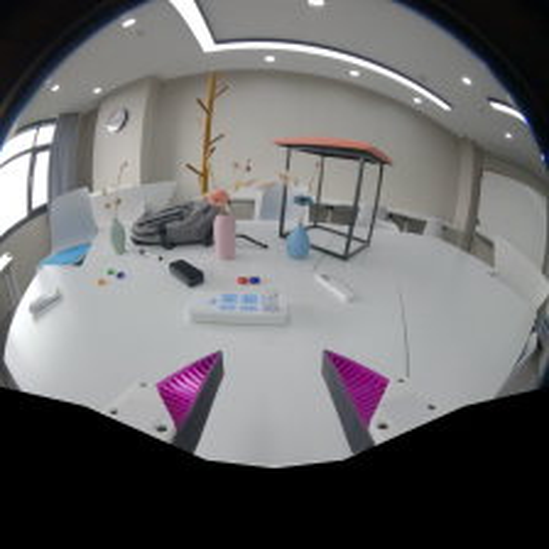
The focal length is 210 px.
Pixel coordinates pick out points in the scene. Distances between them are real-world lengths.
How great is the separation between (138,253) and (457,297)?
4.188 feet

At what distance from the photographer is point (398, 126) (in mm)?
2368

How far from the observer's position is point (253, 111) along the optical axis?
7.626 ft

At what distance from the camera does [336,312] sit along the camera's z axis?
50.3 cm

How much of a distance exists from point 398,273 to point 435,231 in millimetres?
2826

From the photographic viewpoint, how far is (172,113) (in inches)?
87.28

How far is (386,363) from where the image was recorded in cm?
34.9

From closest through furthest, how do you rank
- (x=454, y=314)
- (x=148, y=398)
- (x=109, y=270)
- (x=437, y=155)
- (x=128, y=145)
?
(x=148, y=398), (x=454, y=314), (x=109, y=270), (x=128, y=145), (x=437, y=155)

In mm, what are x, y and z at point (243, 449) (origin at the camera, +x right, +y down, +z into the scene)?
(-40, 229, 203)

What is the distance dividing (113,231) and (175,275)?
16.16 inches

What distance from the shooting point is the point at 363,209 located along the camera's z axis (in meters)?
2.26

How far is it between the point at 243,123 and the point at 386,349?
3.08 meters

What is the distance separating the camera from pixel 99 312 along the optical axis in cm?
39.9

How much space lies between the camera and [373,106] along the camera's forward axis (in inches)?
88.14

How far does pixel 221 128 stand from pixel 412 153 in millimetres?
3056

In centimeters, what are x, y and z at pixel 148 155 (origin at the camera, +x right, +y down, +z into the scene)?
(-182.9, -170.6, 233.1)

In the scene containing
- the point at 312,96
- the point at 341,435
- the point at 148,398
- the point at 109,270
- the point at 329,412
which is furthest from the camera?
the point at 312,96

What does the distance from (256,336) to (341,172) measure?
304.4 centimetres

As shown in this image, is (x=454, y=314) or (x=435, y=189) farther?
(x=435, y=189)

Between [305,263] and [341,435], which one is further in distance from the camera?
[305,263]

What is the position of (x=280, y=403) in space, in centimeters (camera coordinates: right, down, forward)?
(0.9, 19.4, 27.9)

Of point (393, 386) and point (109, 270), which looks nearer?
point (393, 386)

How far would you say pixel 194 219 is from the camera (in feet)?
2.65
